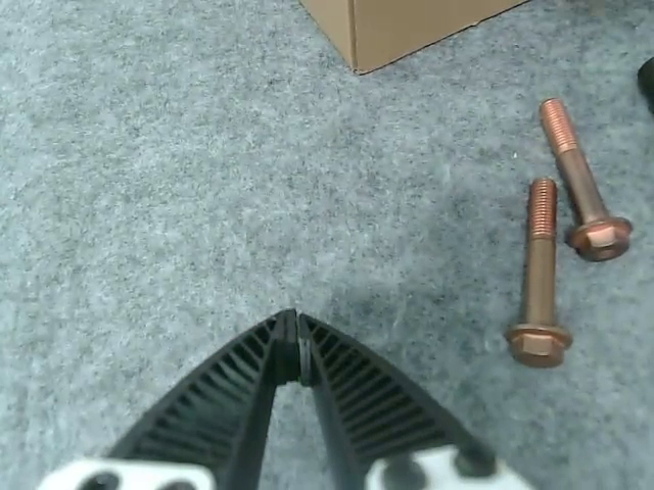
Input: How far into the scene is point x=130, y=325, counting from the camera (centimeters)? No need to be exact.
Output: 18 cm
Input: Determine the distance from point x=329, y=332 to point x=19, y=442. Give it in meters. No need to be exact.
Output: 0.13 m
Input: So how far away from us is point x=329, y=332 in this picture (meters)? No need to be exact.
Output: 0.12 m
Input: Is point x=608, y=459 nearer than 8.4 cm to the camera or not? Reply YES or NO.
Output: NO
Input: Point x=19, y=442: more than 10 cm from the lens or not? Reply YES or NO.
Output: YES
